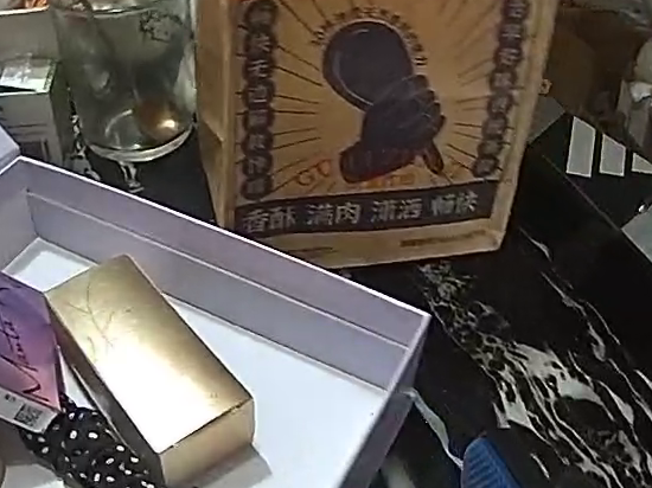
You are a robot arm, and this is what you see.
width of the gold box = 4.8 cm.
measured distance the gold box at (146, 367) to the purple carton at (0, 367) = 5.8 cm.
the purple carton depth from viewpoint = 27.4 cm.
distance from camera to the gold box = 28.6 cm.
